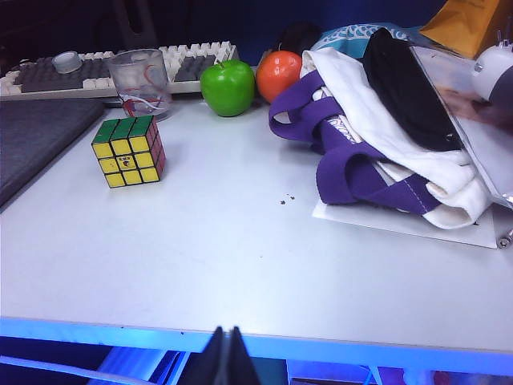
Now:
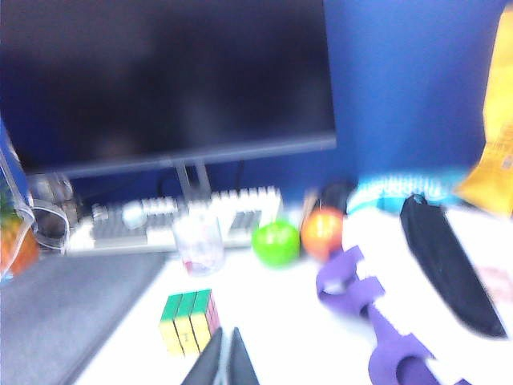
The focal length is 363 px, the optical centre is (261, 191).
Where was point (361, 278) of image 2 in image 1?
[316, 99]
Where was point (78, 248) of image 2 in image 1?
[2, 92]
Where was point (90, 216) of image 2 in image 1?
[17, 66]
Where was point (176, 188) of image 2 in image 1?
[116, 36]
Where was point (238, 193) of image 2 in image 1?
[188, 46]
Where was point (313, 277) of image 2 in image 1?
[266, 118]
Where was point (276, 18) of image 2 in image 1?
out of view
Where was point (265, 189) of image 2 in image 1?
[219, 40]
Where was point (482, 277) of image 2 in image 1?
[442, 96]
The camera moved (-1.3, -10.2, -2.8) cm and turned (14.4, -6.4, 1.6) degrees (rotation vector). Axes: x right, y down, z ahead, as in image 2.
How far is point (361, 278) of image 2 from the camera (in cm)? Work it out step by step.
In image 1: (316, 99)
Lens distortion: small
With the camera's turn undone = (316, 99) rotated by (-14.4, 6.4, -1.6) degrees = (355, 189)
Parallax in y = 189 − 278 = -89 px
Pixels from centre = 189 − 191 = -2 px
Depth = (focal length × move down − pixels from centre × move ahead) ÷ parallax = (363 × (-10.2) − (-2) × (-2.8)) ÷ (-89) = (-3702.6 − 5.6) ÷ (-89) = -3708.2 ÷ (-89) = 41.7 cm
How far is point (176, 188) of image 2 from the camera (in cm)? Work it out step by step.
In image 1: (116, 36)
Lens distortion: small
With the camera's turn undone = (116, 36) rotated by (-14.4, 6.4, -1.6) degrees = (167, 142)
Parallax in y = 142 − 188 = -46 px
Pixels from centre = 142 − 191 = -49 px
Depth = (focal length × move down − pixels from centre × move ahead) ÷ parallax = (363 × (-10.2) − (-49) × (-2.8)) ÷ (-46) = (-3702.6 − 137.2) ÷ (-46) = -3839.8 ÷ (-46) = 83.5 cm
